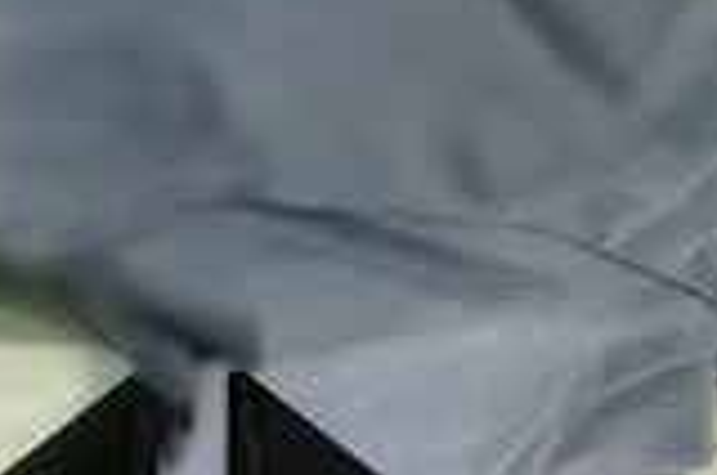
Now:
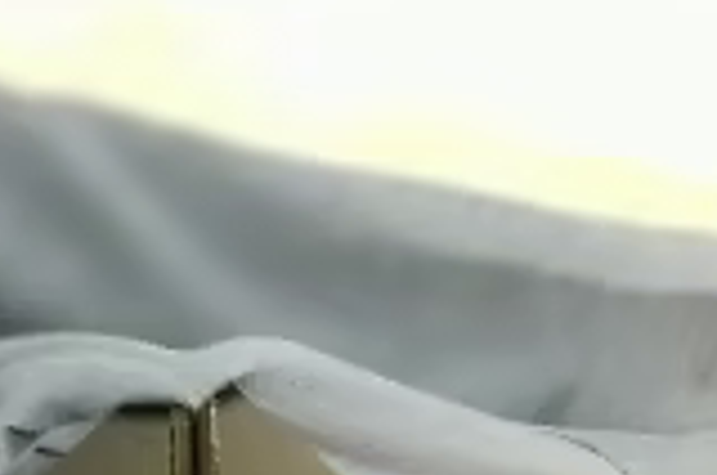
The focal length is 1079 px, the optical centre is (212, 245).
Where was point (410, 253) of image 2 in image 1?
out of view
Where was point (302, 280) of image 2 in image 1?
out of view
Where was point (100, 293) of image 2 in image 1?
out of view
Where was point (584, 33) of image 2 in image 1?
out of view
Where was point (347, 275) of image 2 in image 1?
out of view
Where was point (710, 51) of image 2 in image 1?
out of view
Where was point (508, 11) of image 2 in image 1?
out of view
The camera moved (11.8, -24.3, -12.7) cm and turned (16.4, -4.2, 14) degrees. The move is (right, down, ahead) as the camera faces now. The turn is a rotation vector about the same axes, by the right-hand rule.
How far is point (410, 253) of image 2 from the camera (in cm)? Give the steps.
In image 1: out of view, so can't triangulate
Estimated depth: about 27.7 cm
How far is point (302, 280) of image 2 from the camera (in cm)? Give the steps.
In image 1: out of view, so can't triangulate
Estimated depth: about 26.3 cm
